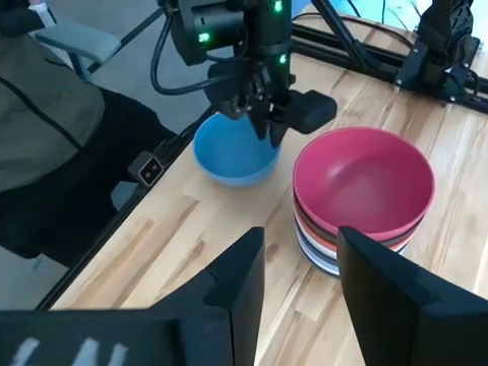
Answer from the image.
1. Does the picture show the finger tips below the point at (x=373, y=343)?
No
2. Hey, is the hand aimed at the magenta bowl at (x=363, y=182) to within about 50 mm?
No
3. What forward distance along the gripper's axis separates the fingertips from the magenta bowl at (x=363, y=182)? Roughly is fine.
11 in
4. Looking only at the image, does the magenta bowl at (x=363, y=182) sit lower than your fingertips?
No
